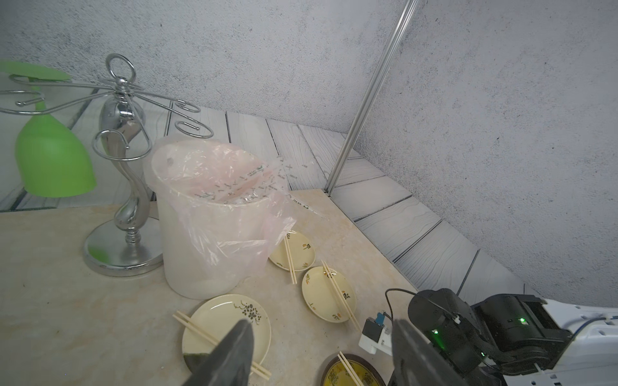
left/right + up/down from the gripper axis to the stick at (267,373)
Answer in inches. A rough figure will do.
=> 3 inches to the left, 13 inches down
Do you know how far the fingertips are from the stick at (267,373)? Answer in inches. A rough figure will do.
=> Approx. 15 inches
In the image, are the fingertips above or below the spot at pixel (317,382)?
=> Above
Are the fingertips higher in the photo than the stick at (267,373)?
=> Yes
